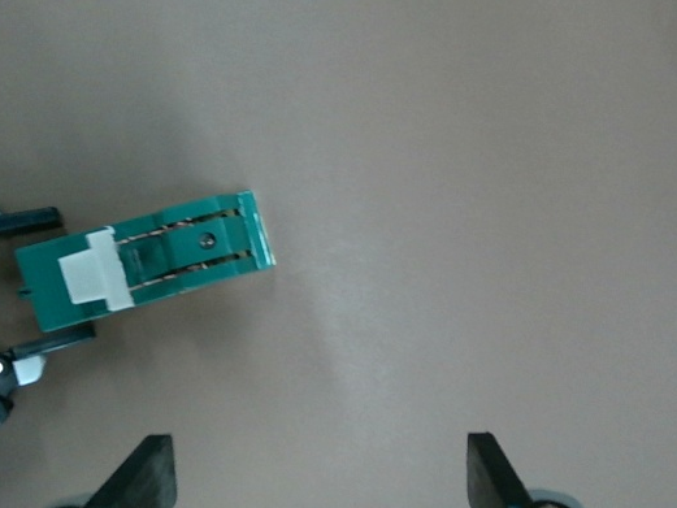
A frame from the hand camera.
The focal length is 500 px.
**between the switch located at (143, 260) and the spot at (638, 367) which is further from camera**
the spot at (638, 367)

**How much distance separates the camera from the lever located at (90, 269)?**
232 millimetres

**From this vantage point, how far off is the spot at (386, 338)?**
310 millimetres

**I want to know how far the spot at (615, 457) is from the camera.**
341 millimetres

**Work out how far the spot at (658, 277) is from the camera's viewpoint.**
347 millimetres

